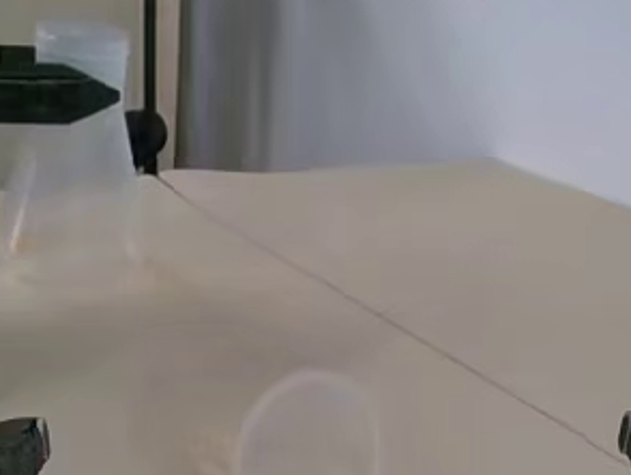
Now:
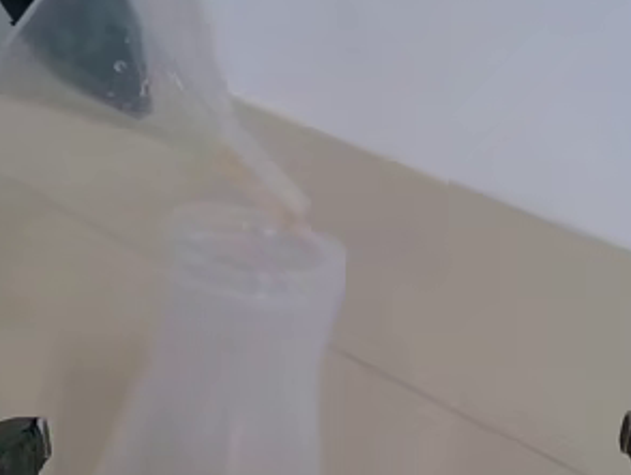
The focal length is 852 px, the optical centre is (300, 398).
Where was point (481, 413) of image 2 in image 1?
out of view
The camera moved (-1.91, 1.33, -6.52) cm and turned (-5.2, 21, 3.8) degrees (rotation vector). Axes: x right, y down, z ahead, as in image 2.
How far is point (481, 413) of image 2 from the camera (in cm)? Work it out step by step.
Match in image 1: out of view, so can't triangulate
Estimated depth ≈ 39.5 cm
